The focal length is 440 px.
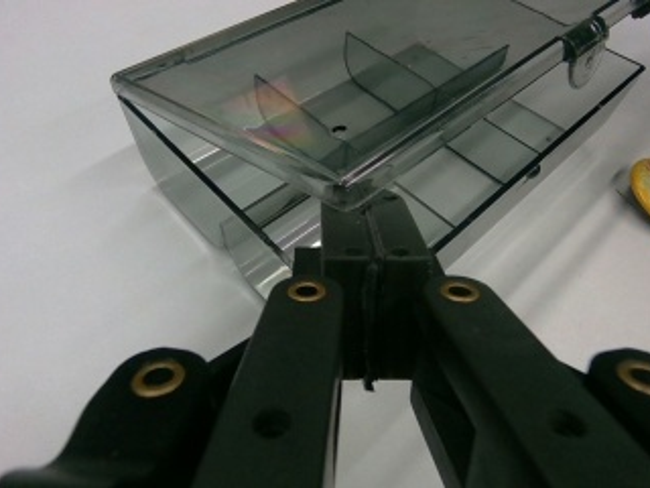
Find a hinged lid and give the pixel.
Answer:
(344, 86)

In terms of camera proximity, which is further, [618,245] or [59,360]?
[618,245]

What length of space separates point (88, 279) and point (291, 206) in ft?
0.272

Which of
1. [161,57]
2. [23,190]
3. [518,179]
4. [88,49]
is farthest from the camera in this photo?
[88,49]

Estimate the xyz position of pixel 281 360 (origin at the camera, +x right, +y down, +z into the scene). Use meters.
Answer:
(-0.006, 0.016, 0.061)

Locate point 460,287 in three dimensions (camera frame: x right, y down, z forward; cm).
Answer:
(2.4, 0.8, 7.8)

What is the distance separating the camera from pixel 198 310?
16.2 cm

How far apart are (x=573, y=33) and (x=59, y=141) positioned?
22.5 centimetres

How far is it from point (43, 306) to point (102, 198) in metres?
0.052

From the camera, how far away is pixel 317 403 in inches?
2.12

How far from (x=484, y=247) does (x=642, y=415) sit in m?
0.137

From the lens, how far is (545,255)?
0.604 feet

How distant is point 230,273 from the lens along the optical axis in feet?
0.565

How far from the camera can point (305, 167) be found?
0.342 ft

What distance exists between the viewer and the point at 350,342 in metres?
0.087

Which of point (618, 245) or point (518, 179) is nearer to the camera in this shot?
point (518, 179)

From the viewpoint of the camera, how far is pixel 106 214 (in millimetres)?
185

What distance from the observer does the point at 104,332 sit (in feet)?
0.509
